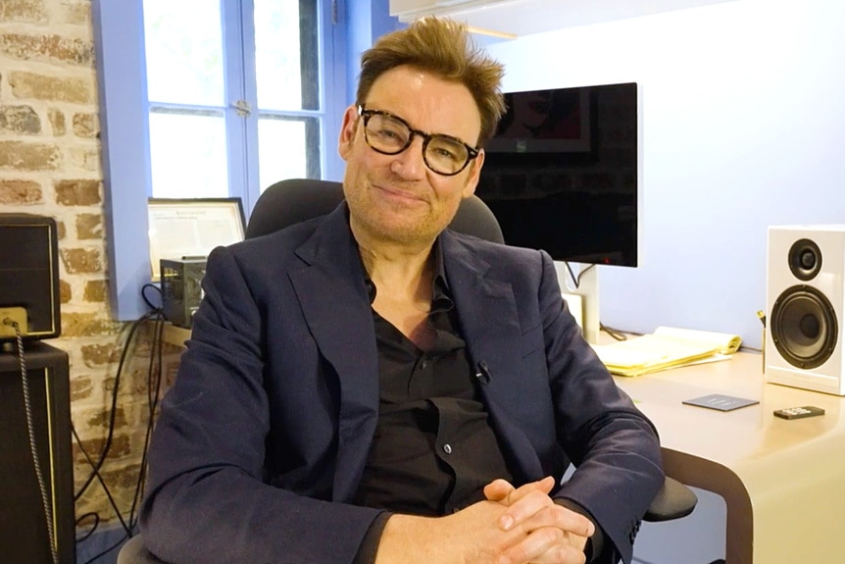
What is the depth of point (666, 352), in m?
1.961
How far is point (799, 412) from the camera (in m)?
1.466
